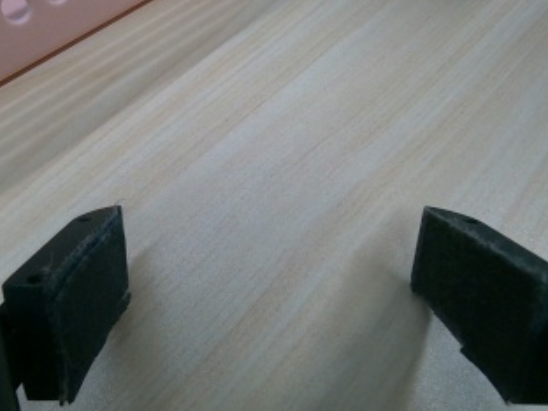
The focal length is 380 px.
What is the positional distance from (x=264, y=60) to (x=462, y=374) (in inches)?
4.70

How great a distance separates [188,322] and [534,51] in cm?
16.5

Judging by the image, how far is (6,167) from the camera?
0.114 metres

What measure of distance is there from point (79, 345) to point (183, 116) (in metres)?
0.086

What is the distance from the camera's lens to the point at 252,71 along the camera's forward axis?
0.469 ft

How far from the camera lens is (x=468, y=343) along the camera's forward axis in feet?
0.263

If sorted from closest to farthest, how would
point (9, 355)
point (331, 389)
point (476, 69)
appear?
1. point (9, 355)
2. point (331, 389)
3. point (476, 69)

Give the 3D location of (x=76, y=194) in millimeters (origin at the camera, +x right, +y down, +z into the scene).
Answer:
(-61, -4, 112)

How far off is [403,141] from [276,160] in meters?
0.044

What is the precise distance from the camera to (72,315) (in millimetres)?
63

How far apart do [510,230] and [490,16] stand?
4.00 inches

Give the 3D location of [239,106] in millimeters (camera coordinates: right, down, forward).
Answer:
(-12, -35, 134)

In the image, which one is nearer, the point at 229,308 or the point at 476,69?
the point at 229,308

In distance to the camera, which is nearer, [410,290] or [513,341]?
[513,341]

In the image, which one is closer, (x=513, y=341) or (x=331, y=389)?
(x=513, y=341)

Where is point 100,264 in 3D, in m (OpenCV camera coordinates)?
(-0.035, 0.012, 0.073)

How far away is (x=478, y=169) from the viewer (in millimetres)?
130

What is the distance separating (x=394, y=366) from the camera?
9.8cm

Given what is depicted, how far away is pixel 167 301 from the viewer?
10.0 centimetres

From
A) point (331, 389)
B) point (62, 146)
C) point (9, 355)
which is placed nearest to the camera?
point (9, 355)

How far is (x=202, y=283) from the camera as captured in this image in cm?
10.3

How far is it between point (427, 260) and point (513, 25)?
0.132m

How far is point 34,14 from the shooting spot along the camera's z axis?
0.396 feet
